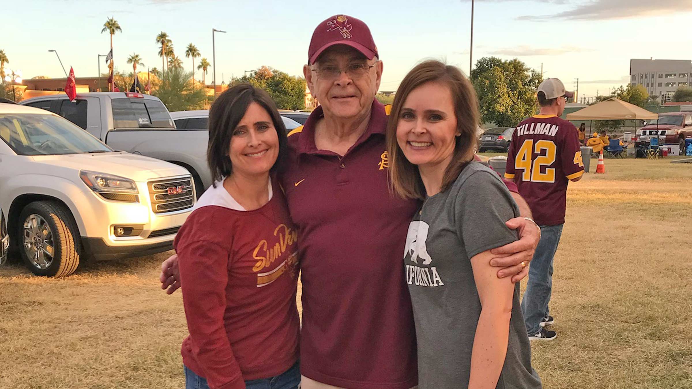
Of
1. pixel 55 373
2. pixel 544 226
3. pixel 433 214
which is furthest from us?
pixel 544 226

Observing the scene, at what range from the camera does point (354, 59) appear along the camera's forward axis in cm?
222

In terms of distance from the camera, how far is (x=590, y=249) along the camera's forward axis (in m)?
7.64

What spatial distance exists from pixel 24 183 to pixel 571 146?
220 inches

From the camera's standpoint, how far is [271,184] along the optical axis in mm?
2145

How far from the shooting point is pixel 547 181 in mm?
4844

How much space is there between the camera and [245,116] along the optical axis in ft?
6.54

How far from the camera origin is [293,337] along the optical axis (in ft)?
7.03

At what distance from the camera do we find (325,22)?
223 centimetres

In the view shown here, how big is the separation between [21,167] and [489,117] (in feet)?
116

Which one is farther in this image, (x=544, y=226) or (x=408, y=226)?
(x=544, y=226)

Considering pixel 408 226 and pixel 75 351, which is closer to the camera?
pixel 408 226

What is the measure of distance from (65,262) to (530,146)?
4.90 metres

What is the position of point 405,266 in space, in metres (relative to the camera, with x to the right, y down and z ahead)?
(0.20, 0.24, 1.87)

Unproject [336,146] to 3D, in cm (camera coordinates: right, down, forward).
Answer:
(-4, -19, 220)

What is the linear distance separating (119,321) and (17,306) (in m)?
1.09

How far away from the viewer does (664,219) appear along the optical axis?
960 cm

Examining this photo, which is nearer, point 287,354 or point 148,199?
point 287,354

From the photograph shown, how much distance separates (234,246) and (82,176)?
4762 mm

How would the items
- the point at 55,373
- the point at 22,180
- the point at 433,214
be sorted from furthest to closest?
the point at 22,180 > the point at 55,373 > the point at 433,214

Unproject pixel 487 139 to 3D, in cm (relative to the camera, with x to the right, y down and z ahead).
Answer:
(721, -280, 2806)

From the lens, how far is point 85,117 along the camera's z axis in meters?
8.80

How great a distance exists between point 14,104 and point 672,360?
7748 millimetres
